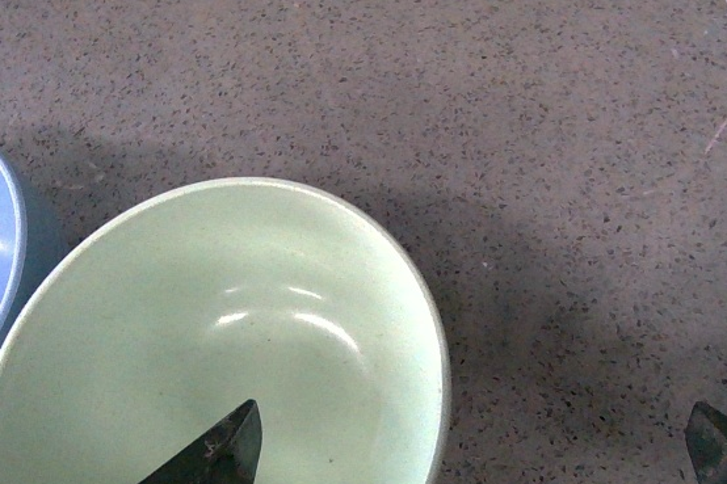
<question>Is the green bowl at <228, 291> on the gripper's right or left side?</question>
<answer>Left</answer>
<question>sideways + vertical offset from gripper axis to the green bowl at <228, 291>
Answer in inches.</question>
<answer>Left by 3.2 inches; down by 1.0 inches</answer>
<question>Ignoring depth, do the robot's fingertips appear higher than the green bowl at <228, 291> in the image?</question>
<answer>No</answer>
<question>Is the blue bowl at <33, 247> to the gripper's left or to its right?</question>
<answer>Left</answer>
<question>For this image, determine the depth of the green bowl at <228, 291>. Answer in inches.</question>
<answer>7.7 inches</answer>
